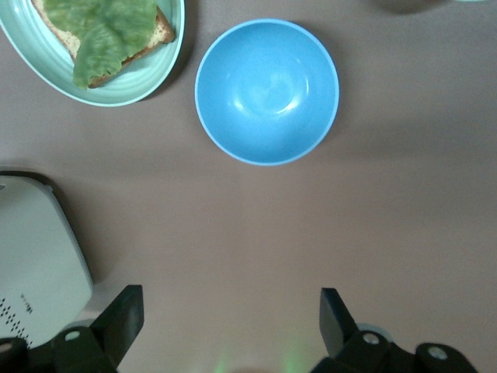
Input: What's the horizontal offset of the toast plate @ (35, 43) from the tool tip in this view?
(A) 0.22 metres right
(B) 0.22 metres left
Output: (B)
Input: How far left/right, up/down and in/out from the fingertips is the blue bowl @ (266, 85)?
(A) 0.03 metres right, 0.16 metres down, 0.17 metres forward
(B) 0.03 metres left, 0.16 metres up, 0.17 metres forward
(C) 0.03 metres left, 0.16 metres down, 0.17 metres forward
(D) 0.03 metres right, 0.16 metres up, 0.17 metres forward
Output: (D)
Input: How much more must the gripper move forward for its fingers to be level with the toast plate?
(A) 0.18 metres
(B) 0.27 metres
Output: (A)
